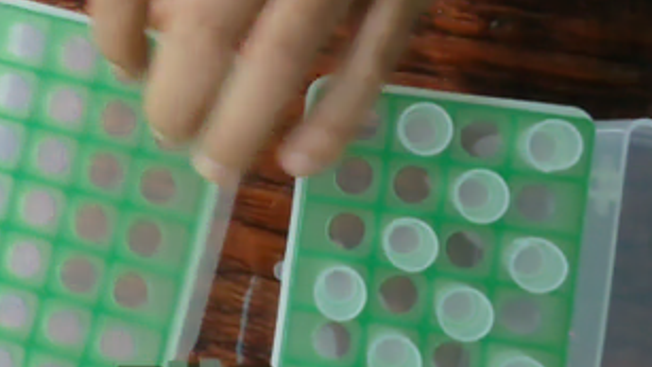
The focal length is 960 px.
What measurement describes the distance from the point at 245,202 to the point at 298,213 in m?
0.138

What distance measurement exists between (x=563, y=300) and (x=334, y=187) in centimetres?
7.2

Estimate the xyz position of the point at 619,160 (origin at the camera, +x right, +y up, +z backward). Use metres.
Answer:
(0.085, 0.007, -0.295)

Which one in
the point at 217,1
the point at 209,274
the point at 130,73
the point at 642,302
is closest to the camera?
the point at 217,1

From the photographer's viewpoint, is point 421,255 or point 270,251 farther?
point 270,251

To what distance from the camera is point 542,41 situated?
1.411ft

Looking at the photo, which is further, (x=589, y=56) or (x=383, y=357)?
(x=589, y=56)

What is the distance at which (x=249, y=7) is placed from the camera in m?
0.247

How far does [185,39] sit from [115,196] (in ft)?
0.230

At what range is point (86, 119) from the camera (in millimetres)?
295

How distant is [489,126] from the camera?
0.289 metres

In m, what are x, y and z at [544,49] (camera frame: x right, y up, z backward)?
(0.095, 0.059, -0.430)

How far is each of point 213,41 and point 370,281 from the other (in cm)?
9.1

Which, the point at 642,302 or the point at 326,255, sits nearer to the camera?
the point at 326,255

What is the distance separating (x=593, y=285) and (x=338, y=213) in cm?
7.8

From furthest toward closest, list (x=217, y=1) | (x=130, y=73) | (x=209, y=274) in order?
1. (x=209, y=274)
2. (x=130, y=73)
3. (x=217, y=1)

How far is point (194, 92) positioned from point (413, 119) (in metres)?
0.070

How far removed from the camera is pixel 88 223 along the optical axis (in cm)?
29.6

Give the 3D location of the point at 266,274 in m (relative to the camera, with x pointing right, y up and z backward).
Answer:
(-0.027, -0.041, -0.433)

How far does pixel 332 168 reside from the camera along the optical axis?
293 mm

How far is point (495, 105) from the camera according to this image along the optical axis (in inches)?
11.35

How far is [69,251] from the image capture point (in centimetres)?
29.6

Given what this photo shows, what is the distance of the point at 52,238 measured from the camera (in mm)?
296
